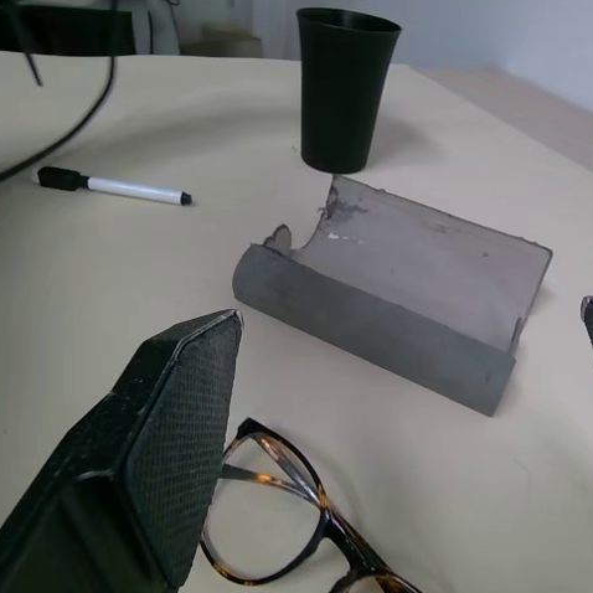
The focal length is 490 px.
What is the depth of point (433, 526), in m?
0.190
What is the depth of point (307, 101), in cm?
38.5
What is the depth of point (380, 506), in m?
0.194
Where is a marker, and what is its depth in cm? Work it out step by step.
Pixel: (56, 178)
Opposite edges: (32, 173), (191, 202)
Apparent span = sqrt((191 - 32)**2 + (202 - 173)**2) = 162 px
Actual span ~ 11.6 cm
Depth = focal length * actual span / apparent span = 490 * 11.6 / 162 = 35.1 cm
